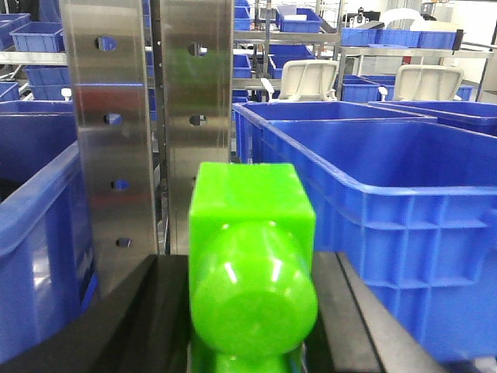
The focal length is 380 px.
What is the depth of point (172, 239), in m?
0.305
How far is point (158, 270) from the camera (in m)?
0.100
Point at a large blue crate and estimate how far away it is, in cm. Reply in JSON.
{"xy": [47, 279], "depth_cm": 29.0}
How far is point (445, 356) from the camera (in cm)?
32.8
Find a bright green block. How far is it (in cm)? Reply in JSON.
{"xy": [254, 302], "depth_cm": 8.0}
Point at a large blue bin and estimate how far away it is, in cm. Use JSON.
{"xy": [477, 120], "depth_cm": 76.8}
